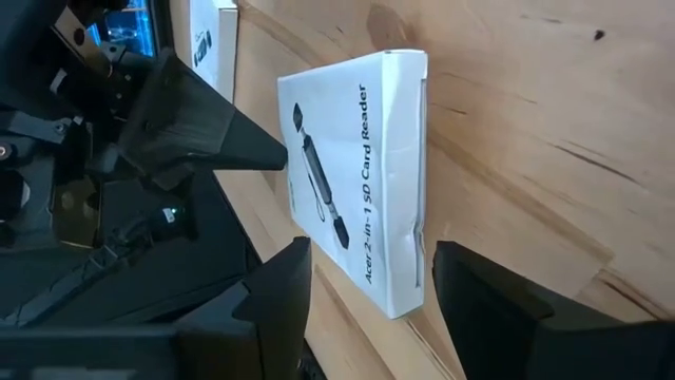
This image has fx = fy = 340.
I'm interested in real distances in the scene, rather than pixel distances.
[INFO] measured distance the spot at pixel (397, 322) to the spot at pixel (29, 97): 18.3 centimeters
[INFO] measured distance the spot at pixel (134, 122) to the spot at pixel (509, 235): 17.8 centimeters
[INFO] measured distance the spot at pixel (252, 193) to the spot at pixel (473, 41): 25.0 centimeters
